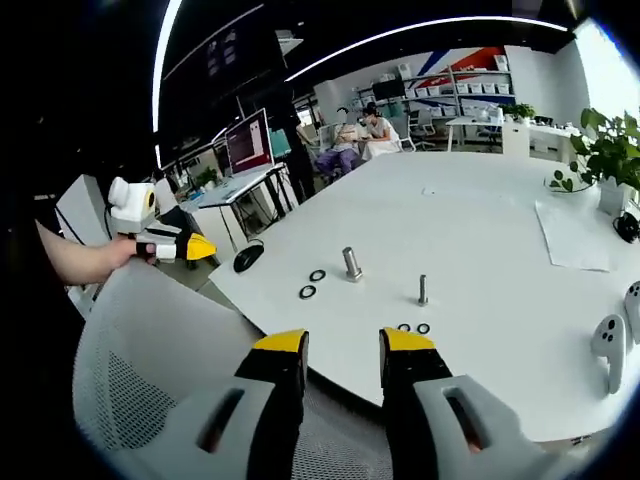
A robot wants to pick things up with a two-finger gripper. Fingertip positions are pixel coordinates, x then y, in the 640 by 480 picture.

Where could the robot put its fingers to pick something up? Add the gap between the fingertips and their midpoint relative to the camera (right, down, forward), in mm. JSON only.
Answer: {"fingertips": [[339, 263], [362, 262]], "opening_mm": 43, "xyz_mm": [25, 47, 388]}

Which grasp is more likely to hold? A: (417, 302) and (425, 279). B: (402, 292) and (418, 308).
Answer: A

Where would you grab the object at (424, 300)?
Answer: [[411, 300], [433, 280]]

